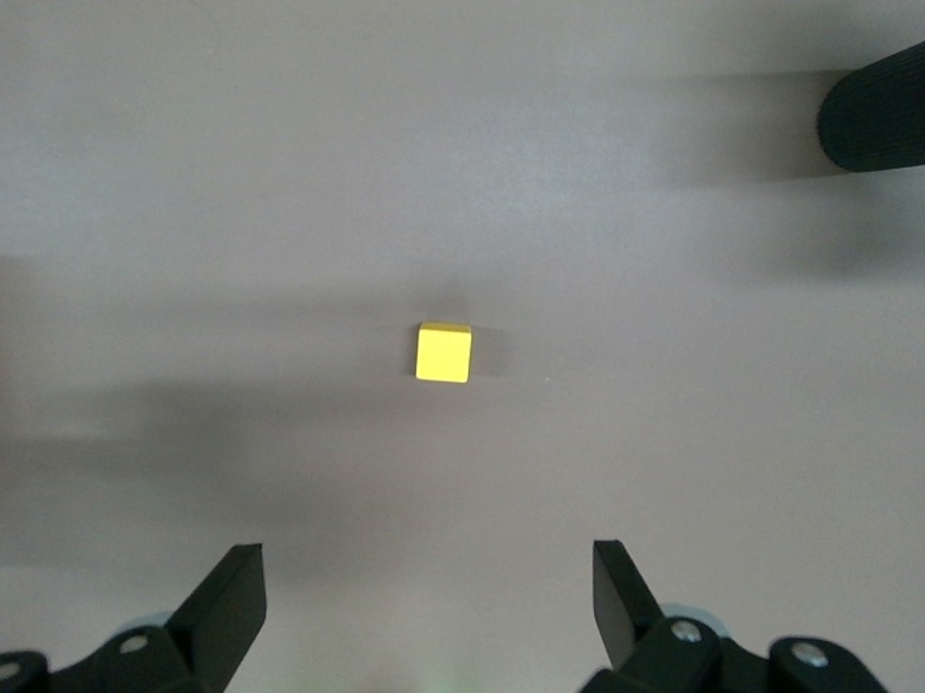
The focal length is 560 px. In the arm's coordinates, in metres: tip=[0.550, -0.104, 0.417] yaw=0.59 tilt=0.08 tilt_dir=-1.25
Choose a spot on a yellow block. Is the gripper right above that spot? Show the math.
Yellow block: pixel (444, 345)
Spot straight below the gripper: (458, 335)
Offset right in the picture ≈ -0.014 m
Offset up in the picture ≈ -0.010 m
Picture right, in the arm's axes = (cos(yaw), sin(yaw)) = (cos(0.59), sin(0.59)) = (0.831, 0.556)
Picture up, in the arm's axes = (-sin(yaw), cos(yaw)) = (-0.556, 0.831)
Move = offset right · picture right + offset up · picture up = -0.014 · (0.831, 0.556) + (-0.010) · (-0.556, 0.831) = (-0.006, -0.016) m
Goal = tip + move = (0.550, -0.104) + (-0.006, -0.016) = (0.544, -0.120) m
Length of the move = √((-0.006)² + (-0.016)²) = 0.017 m
Lined up (within 0.02 m)? 0.017 < 0.02, so yes
